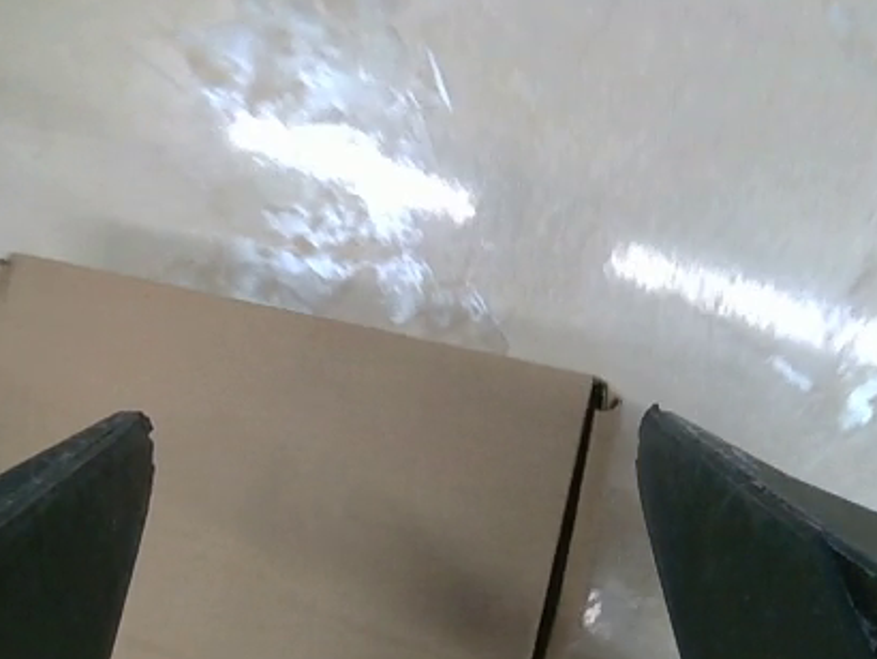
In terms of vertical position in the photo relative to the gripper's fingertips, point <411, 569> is further down.
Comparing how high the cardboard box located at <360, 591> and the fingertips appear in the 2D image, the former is lower.
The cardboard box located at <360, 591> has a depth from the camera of 20 cm.
